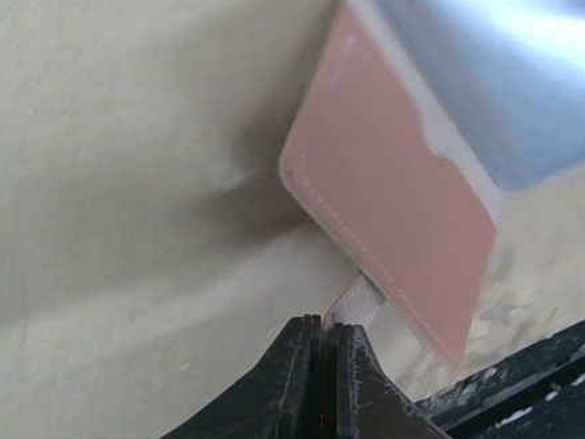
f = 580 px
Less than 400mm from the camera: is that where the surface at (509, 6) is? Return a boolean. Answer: true
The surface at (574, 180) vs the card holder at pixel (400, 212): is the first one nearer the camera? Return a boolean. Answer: false
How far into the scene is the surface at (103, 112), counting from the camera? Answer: about 15.5cm
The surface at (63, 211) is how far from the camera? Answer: about 16.0cm
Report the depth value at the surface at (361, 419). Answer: about 8.1cm
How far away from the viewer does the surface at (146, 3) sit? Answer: about 15.1cm
